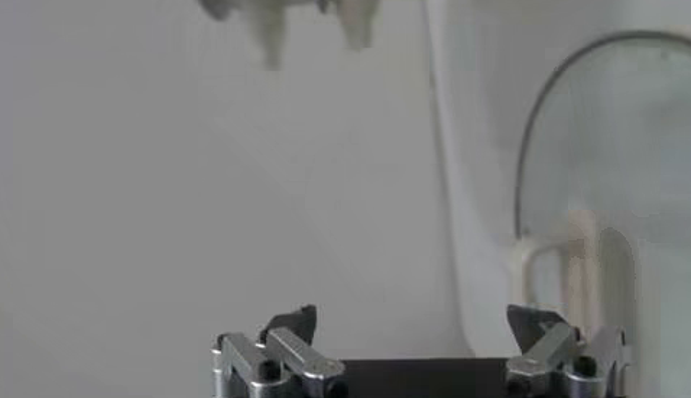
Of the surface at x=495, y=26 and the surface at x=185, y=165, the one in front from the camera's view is the surface at x=495, y=26.
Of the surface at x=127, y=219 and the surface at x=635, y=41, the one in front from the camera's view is the surface at x=635, y=41.
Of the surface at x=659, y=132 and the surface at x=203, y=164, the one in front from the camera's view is the surface at x=659, y=132.
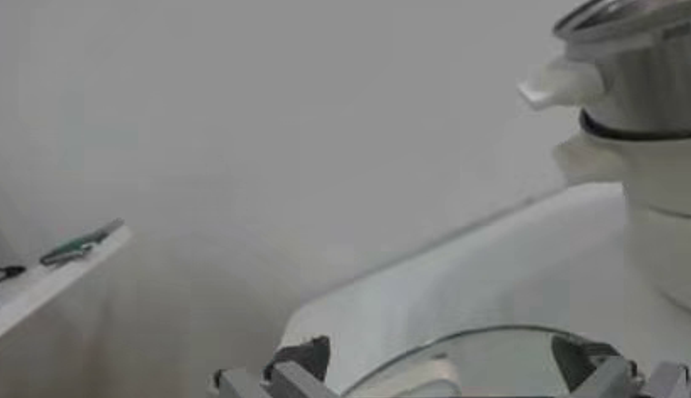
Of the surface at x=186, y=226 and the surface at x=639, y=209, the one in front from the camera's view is the surface at x=639, y=209.
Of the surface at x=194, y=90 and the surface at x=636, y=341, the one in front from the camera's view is the surface at x=636, y=341.
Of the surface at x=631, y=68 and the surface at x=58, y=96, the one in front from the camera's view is the surface at x=631, y=68.
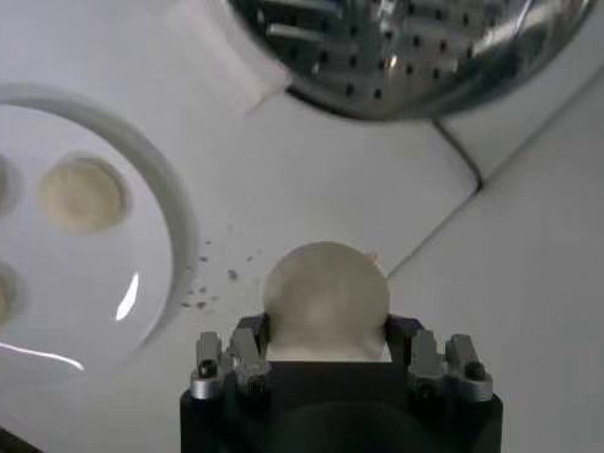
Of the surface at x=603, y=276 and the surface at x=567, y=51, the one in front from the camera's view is the surface at x=567, y=51.
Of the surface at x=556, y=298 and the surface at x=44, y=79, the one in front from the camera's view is the surface at x=44, y=79.
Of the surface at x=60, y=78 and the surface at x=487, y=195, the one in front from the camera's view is the surface at x=60, y=78.
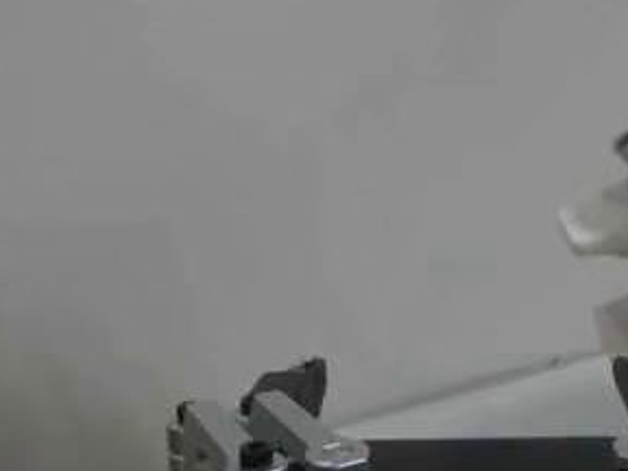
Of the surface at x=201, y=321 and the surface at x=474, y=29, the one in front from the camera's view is the surface at x=474, y=29.
